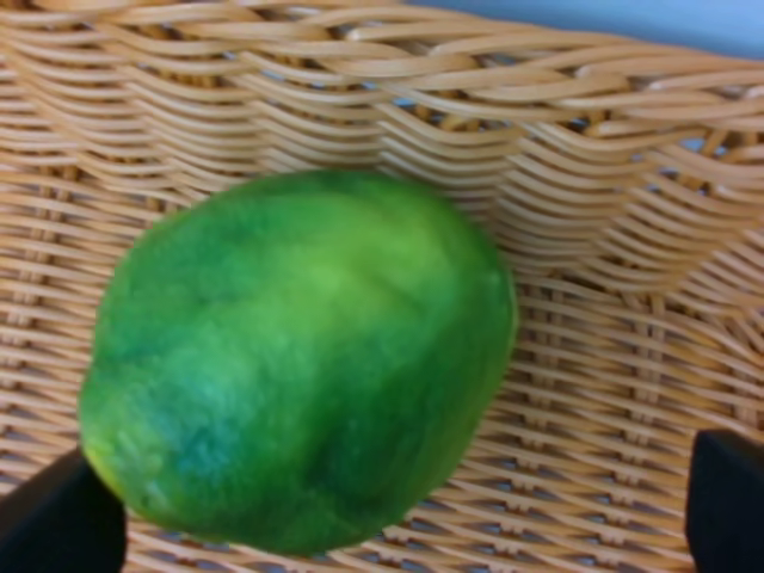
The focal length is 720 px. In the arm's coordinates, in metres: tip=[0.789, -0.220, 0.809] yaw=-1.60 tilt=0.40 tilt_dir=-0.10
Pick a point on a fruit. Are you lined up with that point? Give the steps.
Fruit: at (299, 357)
Where the gripper would land: (408, 476)
Offset right in the image ≈ -0.017 m
Offset up in the image ≈ 0.022 m
Image right, in the arm's axes = (cos(yaw), sin(yaw)) = (cos(-1.60), sin(-1.60)) = (-0.029, -1.000)
Image up, in the arm's axes = (-sin(yaw), cos(yaw)) = (1.000, -0.029)
Move = offset right × image right + offset up × image up = -0.017 × (-0.029, -1.000) + 0.022 × (1.000, -0.029) = (0.022, 0.016) m
Goal = tip + move = (0.789, -0.220) + (0.022, 0.016) = (0.811, -0.204) m
Distance to move = √(0.022² + 0.016²) = 0.027 m
Lined up (within 0.02 m)? 0.027 ≥ 0.02, so no
